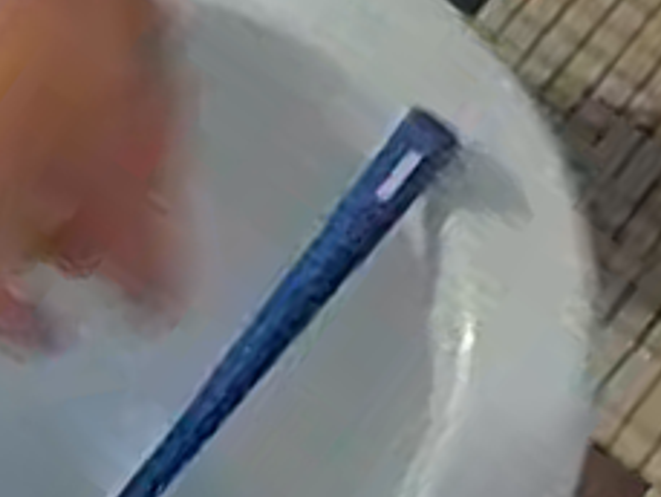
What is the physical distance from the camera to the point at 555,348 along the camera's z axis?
2.037ft

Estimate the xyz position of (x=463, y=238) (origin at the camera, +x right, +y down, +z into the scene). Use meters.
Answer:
(0.044, -0.003, 0.640)

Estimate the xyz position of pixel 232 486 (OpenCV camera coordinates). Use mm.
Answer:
(-40, 98, 784)

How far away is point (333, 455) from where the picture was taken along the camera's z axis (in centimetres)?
78.0

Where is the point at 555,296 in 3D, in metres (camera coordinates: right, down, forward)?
(0.073, 0.016, 0.625)

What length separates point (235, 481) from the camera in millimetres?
784

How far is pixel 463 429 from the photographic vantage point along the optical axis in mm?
620

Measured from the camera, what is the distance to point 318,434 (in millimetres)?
783

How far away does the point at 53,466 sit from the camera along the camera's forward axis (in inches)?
32.38

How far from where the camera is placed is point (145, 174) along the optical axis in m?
0.467

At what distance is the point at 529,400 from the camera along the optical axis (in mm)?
618

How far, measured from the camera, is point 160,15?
45.0 centimetres
